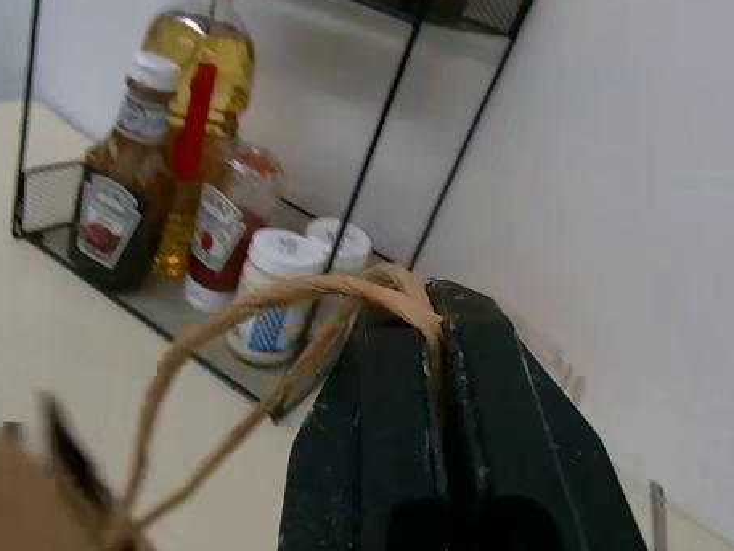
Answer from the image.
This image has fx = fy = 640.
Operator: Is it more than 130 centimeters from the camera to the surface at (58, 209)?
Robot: no
